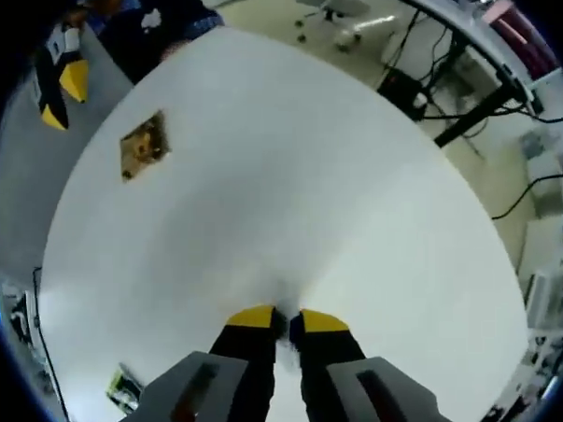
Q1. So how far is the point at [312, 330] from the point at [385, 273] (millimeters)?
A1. 97 millimetres.

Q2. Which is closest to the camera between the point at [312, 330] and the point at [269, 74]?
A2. The point at [312, 330].

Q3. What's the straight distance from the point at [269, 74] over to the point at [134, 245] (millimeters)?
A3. 216 millimetres.

